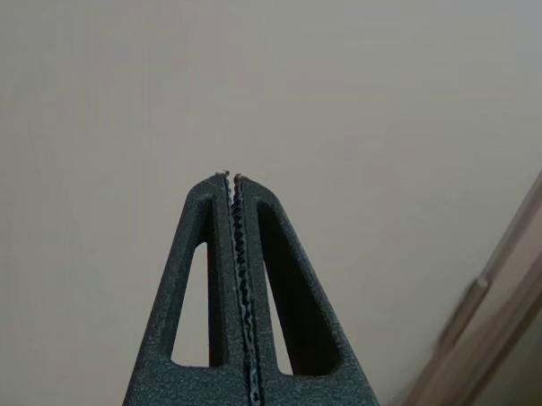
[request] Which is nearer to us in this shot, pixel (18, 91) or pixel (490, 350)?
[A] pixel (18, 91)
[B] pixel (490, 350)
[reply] A
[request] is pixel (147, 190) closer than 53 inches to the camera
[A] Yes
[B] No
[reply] A
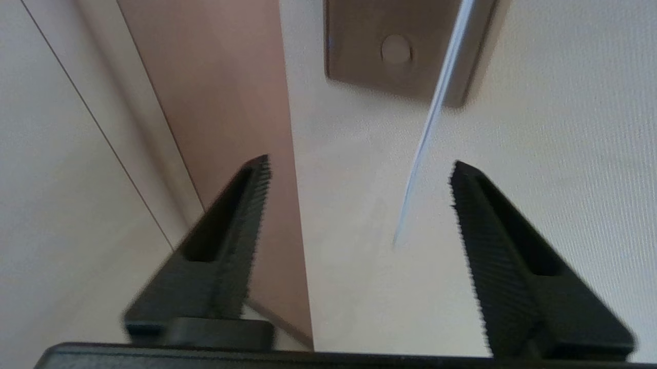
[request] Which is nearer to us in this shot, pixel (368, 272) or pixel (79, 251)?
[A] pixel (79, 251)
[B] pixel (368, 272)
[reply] B
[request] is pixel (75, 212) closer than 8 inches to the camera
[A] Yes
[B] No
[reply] B
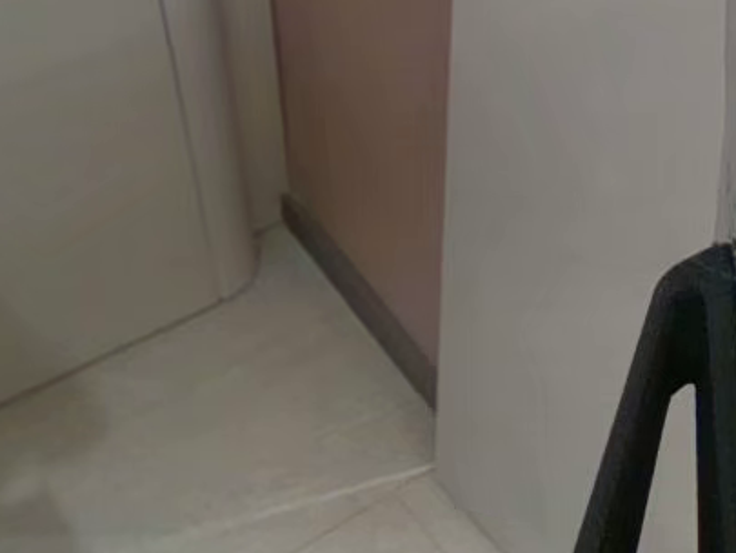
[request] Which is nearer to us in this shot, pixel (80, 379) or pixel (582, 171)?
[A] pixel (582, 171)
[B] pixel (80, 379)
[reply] A
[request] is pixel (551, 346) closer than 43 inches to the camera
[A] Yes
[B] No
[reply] A
